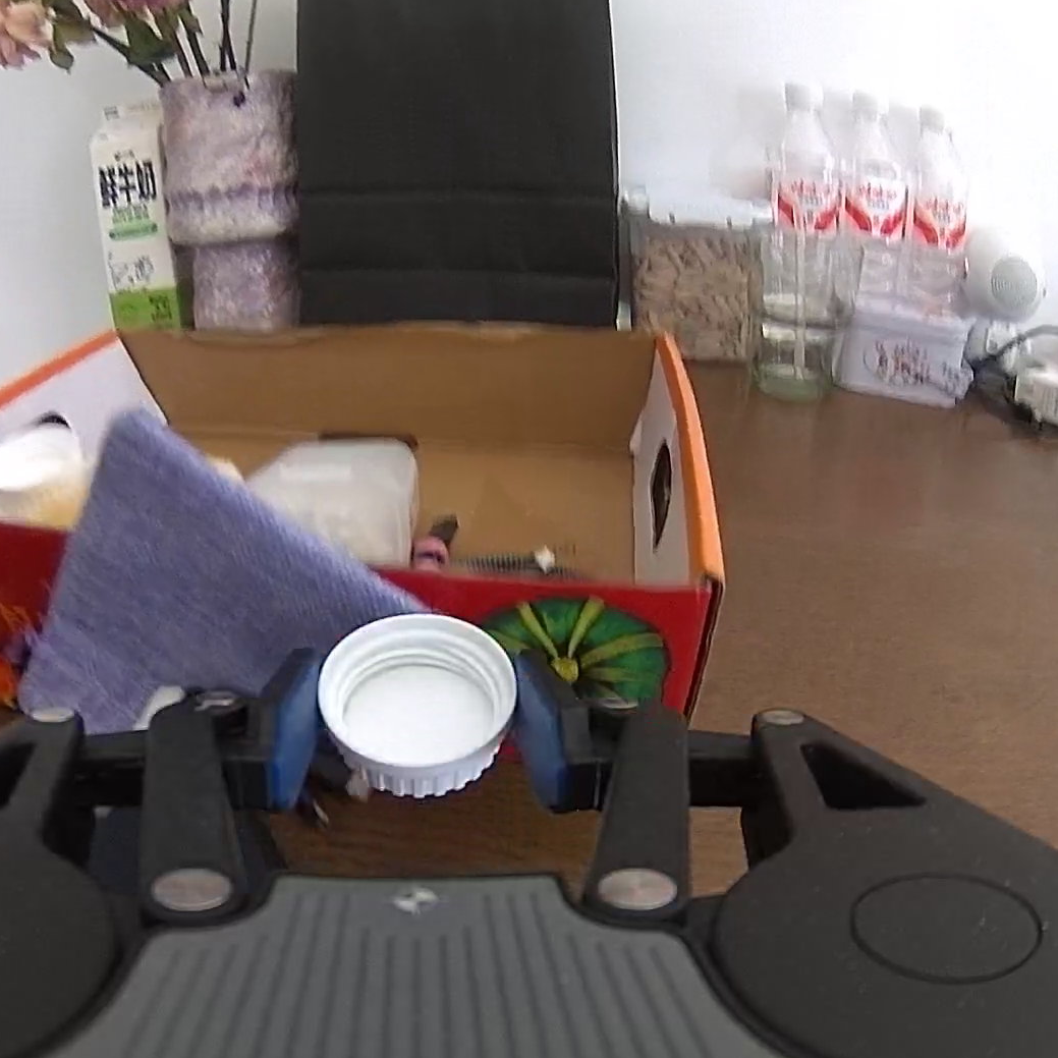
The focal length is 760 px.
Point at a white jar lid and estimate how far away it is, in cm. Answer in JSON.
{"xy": [416, 698], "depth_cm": 12.7}
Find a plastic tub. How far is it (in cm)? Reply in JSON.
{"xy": [342, 485], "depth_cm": 27.0}
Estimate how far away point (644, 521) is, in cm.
31.9
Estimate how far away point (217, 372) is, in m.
0.438
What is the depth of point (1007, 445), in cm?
39.7
